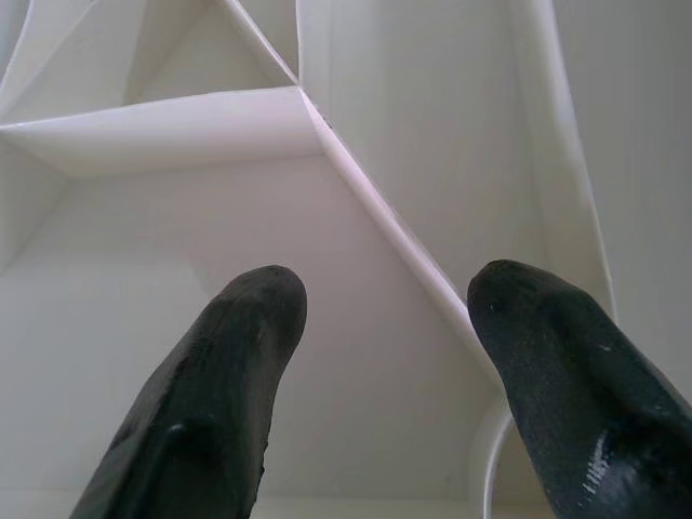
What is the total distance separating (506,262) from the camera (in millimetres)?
96

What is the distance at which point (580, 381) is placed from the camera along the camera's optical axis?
62 millimetres

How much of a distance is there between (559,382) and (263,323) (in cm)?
4.8

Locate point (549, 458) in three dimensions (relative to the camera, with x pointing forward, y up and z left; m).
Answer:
(0.069, -0.032, -0.032)

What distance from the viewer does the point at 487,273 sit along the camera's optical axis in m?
0.096

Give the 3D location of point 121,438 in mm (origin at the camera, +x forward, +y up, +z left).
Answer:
(60, -25, 31)

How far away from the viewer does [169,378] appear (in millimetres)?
62

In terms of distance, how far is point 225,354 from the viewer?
0.064 m

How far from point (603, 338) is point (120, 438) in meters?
0.070

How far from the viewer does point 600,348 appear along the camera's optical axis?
0.062 m

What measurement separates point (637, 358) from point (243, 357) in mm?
58

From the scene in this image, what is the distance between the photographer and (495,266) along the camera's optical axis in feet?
0.315

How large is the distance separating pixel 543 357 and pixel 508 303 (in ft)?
0.048

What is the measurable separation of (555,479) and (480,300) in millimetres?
38

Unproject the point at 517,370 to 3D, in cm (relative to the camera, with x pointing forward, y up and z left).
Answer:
(7.9, -2.0, -3.0)

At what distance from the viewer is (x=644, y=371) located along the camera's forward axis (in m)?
0.062

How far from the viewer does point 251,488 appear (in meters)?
0.069
